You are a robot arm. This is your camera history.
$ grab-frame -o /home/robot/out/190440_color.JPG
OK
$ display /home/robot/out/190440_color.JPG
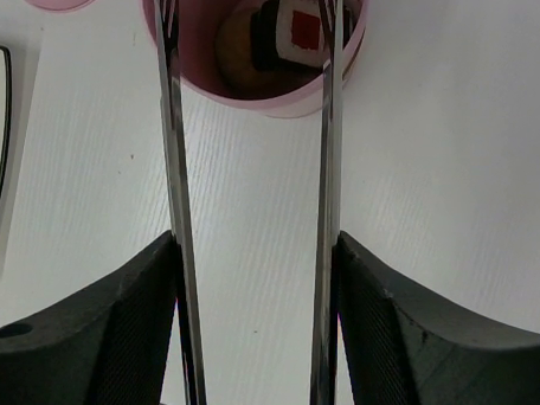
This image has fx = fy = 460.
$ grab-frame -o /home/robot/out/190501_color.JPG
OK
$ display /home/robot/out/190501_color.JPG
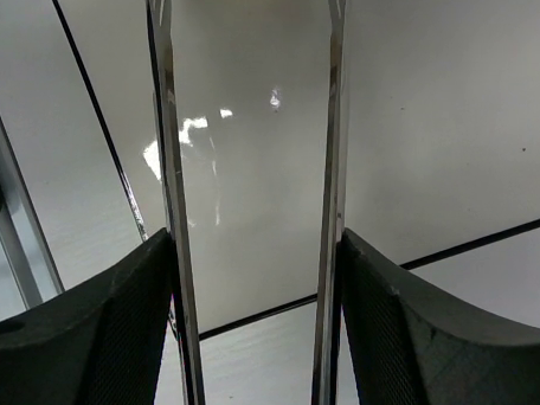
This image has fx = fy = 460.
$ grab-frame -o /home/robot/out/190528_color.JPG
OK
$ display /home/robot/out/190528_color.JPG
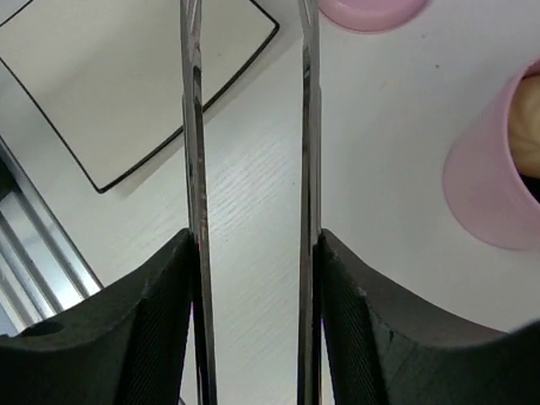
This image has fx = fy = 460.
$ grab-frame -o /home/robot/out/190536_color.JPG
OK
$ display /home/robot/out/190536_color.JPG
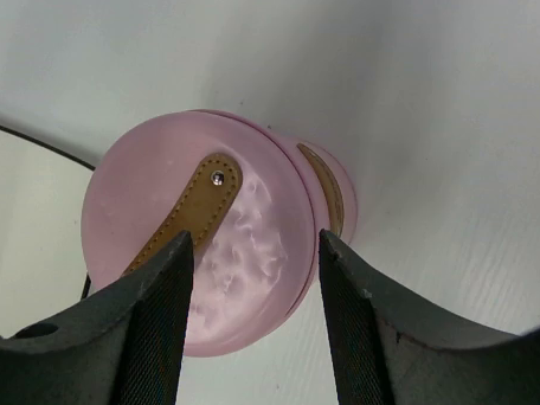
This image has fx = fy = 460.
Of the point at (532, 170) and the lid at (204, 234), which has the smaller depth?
The lid at (204, 234) is in front.
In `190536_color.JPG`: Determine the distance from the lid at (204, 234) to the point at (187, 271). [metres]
They're about 0.054m apart.
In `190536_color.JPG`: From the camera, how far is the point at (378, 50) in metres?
The depth is 0.318m.
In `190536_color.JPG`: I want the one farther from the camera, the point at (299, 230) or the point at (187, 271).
The point at (299, 230) is more distant.
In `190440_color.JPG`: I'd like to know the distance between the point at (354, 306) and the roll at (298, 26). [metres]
I'd say 0.207m.
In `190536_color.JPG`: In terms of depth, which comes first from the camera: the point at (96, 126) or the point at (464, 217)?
It's the point at (464, 217).
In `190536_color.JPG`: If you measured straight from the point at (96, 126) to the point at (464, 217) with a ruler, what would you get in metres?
Straight line: 0.301m.
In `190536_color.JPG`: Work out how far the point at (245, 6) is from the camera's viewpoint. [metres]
Depth: 0.345m.
